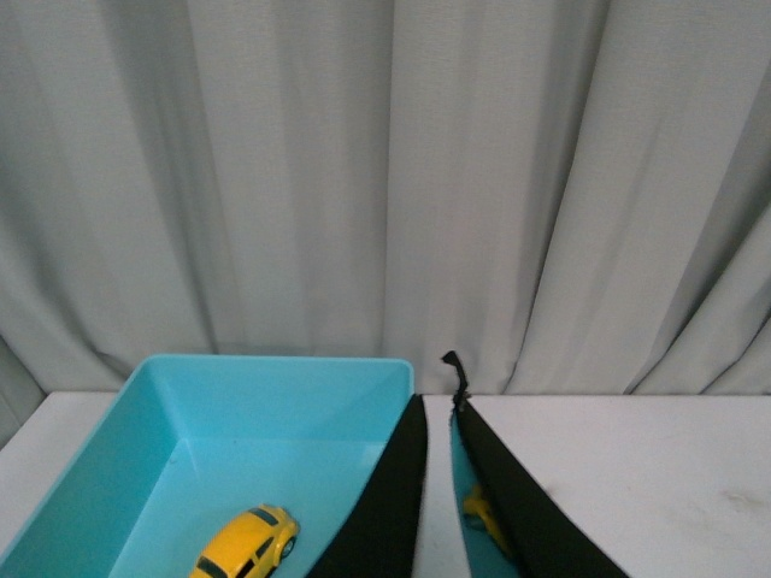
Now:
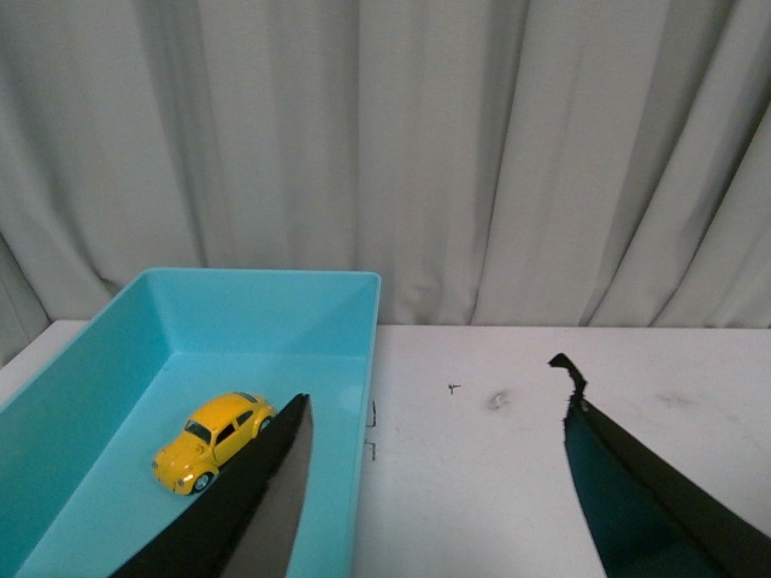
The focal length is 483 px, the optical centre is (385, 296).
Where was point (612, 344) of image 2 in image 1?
[663, 419]
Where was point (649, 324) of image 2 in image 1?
[702, 392]
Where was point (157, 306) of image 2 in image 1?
[160, 393]
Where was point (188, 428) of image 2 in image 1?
[201, 565]
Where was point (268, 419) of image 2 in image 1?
[291, 540]
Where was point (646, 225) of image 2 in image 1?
[712, 301]
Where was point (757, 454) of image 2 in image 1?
out of view
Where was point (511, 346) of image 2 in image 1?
[552, 423]
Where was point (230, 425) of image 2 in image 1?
[249, 561]
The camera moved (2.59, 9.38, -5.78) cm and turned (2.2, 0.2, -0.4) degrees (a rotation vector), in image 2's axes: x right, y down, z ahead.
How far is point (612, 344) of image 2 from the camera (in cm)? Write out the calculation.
Same point in image 1: (663, 419)
Lens distortion: small
With the camera's turn undone = (663, 419) rotated by (-2.2, -0.2, 0.4) degrees = (663, 441)
Parallax in y = 441 - 344 = 97 px
Pixels from centre = 441 - 296 = 145 px
Depth = (focal length * move down - pixels from centre * move ahead) / parallax = (483 * 9.38 - 145 * (-5.78)) / 97 = (4530.54 - (-838.1)) / 97 = 5368.64 / 97 = 55.3 cm
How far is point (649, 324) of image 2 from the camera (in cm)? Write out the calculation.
Same point in image 1: (702, 392)
Lens distortion: small
With the camera's turn undone = (702, 392) rotated by (-2.2, -0.2, 0.4) degrees = (702, 413)
Parallax in y = 413 - 324 = 89 px
Pixels from centre = 413 - 296 = 117 px
Depth = (focal length * move down - pixels from centre * move ahead) / parallax = (483 * 9.38 - 117 * (-5.78)) / 89 = (4530.54 - (-676.26)) / 89 = 5206.8 / 89 = 58.5 cm
